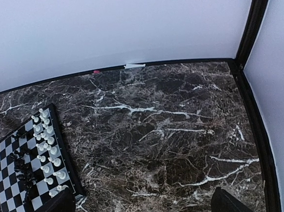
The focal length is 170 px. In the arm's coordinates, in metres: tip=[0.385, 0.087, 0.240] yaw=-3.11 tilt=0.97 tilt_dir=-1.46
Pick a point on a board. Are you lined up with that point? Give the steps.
Board: pixel (12, 185)
Where the gripper would land if lowered vertically: (158, 203)
Gap right in the picture ~ -0.373 m
Gap up in the picture ~ 0.007 m
Picture right, in the arm's axes = (cos(yaw), sin(yaw)) = (cos(-3.11), sin(-3.11)) = (-1.000, -0.032)
Picture up, in the arm's axes = (-sin(yaw), cos(yaw)) = (0.032, -1.000)
Move = gap right * picture right + gap up * picture up = -0.373 * (-1.000, -0.032) + 0.007 * (0.032, -1.000) = (0.373, 0.005) m
Target = tip + move = (0.385, 0.087) + (0.373, 0.005) = (0.758, 0.092) m
Length of the move = sqrt(0.373**2 + 0.005**2) = 0.373 m
Lined up (within 0.02 m)? 0.373 >= 0.02, so no
